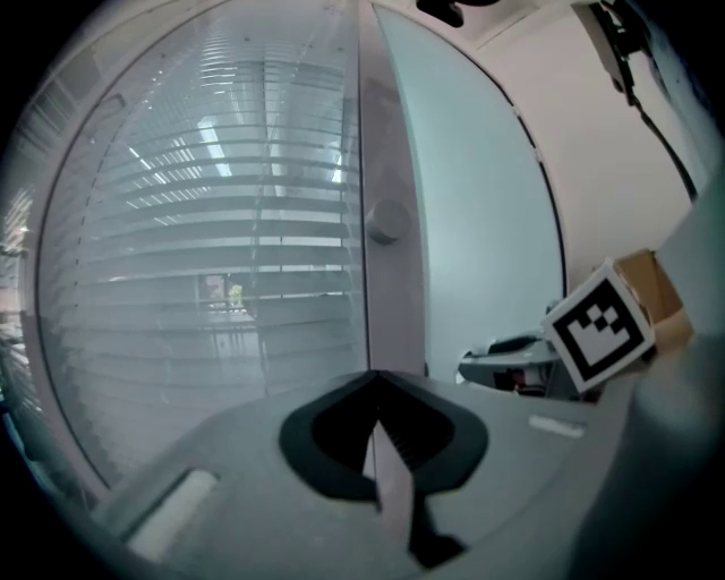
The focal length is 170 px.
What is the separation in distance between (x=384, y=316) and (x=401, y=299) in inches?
0.75

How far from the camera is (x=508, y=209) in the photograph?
0.246 meters

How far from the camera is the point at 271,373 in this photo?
0.390 ft

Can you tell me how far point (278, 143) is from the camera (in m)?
0.117

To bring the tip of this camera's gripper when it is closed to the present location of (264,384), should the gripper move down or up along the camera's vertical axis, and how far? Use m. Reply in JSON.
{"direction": "down", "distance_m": 0.029}

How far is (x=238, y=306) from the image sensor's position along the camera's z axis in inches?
3.99

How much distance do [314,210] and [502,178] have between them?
37.1 centimetres

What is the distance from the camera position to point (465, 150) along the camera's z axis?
0.212 meters

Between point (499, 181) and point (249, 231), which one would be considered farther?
point (499, 181)

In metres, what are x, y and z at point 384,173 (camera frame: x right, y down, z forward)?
(0.015, -0.099, 0.132)

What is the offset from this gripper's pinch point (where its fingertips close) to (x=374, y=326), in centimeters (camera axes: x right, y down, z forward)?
(-0.3, -2.3, 1.9)

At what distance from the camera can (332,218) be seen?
13.1 cm

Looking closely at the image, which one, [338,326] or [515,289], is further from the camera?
[515,289]

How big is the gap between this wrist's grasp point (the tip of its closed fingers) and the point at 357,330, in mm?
31

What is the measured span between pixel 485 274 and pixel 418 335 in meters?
0.150

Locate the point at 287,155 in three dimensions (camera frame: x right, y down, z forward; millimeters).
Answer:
(-71, -116, 120)

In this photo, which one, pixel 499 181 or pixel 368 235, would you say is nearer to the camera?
pixel 368 235

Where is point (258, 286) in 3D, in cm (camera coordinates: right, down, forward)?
(-7.5, -0.1, 10.6)

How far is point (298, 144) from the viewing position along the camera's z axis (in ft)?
0.375

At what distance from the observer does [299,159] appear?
0.118m

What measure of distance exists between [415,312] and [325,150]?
16.7 cm

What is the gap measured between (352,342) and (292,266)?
7.2 centimetres

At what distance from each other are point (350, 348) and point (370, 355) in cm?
1.7

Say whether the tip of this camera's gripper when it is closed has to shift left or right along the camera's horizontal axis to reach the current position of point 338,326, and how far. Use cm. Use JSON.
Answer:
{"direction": "left", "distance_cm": 3.0}

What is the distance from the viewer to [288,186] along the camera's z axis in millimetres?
114
